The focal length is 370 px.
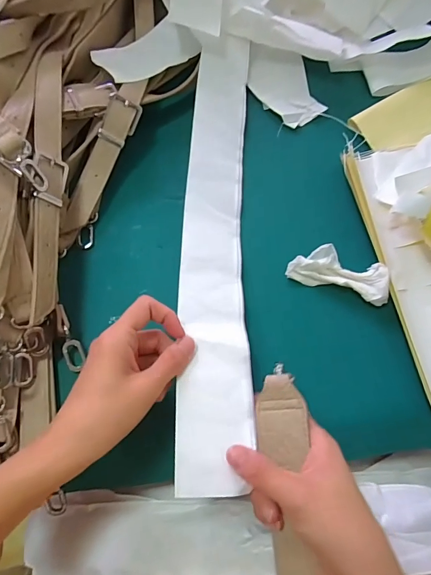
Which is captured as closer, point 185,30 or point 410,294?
point 410,294

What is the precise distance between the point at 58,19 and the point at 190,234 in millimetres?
336

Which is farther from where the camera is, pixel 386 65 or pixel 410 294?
pixel 386 65

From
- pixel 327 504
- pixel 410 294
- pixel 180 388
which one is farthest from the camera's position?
pixel 410 294

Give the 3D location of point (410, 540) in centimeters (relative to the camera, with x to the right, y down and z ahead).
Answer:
(15.0, 19.5, 28.6)

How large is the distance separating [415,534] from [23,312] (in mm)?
357

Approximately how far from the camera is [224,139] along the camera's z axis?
0.418m

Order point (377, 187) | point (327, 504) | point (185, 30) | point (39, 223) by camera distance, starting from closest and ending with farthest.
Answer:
point (327, 504)
point (39, 223)
point (377, 187)
point (185, 30)

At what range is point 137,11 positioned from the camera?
0.462 m

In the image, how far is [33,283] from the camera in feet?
0.994

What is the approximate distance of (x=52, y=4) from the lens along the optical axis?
1.274 ft

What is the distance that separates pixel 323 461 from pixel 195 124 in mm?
352

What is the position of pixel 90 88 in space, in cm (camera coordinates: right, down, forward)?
(-13.5, -21.4, 40.0)

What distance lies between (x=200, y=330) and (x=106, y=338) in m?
0.082

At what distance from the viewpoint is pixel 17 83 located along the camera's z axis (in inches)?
14.86

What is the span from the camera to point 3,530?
0.785 feet

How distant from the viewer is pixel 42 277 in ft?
1.018

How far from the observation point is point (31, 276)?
304 millimetres

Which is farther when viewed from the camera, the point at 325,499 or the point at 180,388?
the point at 180,388

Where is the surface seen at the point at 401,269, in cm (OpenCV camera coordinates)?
(18.6, -1.8, 37.1)

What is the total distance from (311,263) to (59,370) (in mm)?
256

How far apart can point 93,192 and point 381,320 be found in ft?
1.040

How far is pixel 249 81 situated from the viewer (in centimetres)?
46.2
